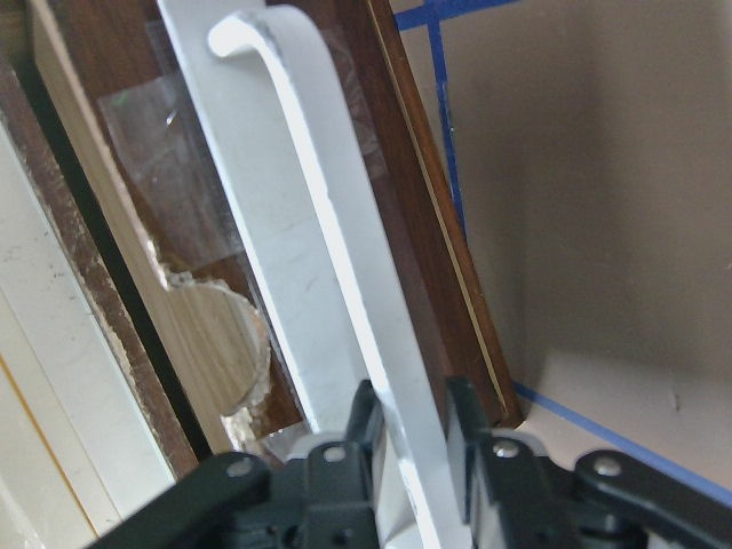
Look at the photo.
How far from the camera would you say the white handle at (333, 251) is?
0.130 meters
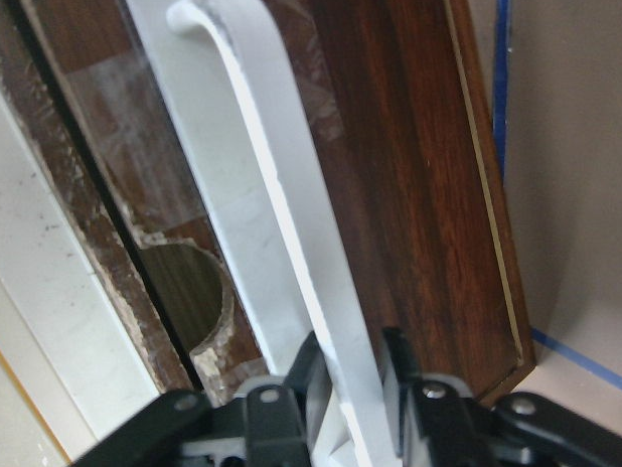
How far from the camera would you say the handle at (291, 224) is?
0.121 meters
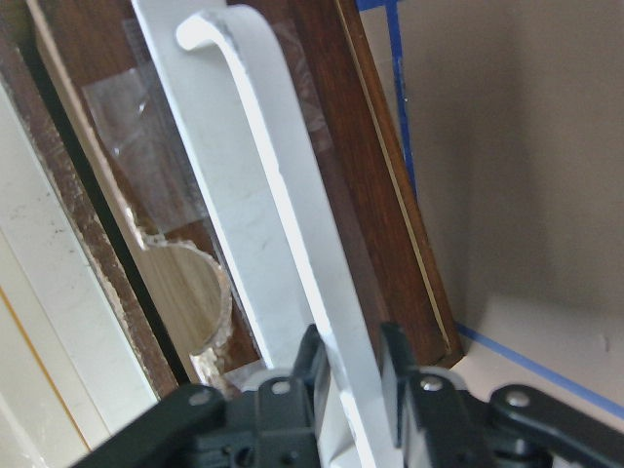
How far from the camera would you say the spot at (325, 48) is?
0.282 meters
